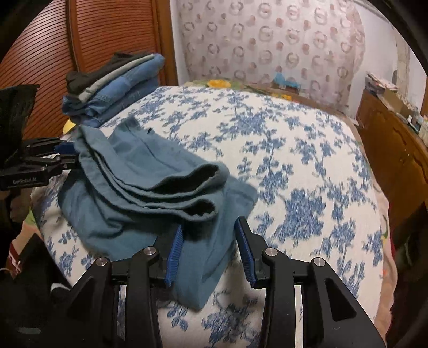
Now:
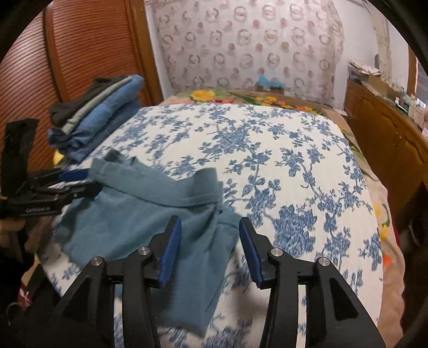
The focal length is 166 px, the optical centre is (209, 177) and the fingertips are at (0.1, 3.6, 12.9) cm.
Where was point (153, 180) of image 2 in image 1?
[169, 151]
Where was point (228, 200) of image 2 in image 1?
[242, 176]
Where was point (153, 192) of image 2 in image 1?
[169, 162]
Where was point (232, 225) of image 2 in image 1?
[245, 196]
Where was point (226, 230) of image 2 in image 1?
[239, 201]
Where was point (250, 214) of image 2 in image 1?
[263, 191]
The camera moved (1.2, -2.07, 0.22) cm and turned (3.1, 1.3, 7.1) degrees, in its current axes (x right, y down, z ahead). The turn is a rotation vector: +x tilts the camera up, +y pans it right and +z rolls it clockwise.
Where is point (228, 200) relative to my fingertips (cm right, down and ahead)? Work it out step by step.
In image 1: (242, 176)
Lens distortion: small
Without the rotation = (242, 176) rotated by (-3.1, -1.3, -7.1) degrees = (238, 181)
Parallax in y = 181 - 200 = -19 px
Pixels from centre = 181 - 177 = 4 px
Depth = (focal length * move down - pixels from centre * move ahead) / parallax = (166 * (-2.07) - 4 * 0.22) / (-19) = (-343.62 - 0.88) / (-19) = -344.5 / (-19) = 18.1 cm
Right of the camera = (x - centre x) * depth / focal length = (228 - 209) * 18.1 / 166 = 2.1 cm
Down from the camera = (y - centre y) * depth / focal length = (200 - 177) * 18.1 / 166 = 2.5 cm
From the fingertips = (right, down, depth) - fingertips = (2.1, 2.5, 18.1) - (0.1, 3.6, 12.9) = (2.0, -1.1, 5.2) cm
Would the fingertips close on that exact spot? no
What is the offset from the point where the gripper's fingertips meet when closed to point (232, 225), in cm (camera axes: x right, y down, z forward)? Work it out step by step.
In image 1: (245, 196)
Lens distortion: too large to triangulate
Depth ≈ 14.1 cm
Right of the camera = (x - centre x) * depth / focal length = (232 - 209) * 14.1 / 166 = 2.0 cm
Down from the camera = (y - centre y) * depth / focal length = (225 - 177) * 14.1 / 166 = 4.1 cm
From the fingertips = (right, down, depth) - fingertips = (2.0, 4.1, 14.1) - (0.1, 3.6, 12.9) = (1.9, 0.5, 1.2) cm
Would the fingertips close on that exact spot? maybe
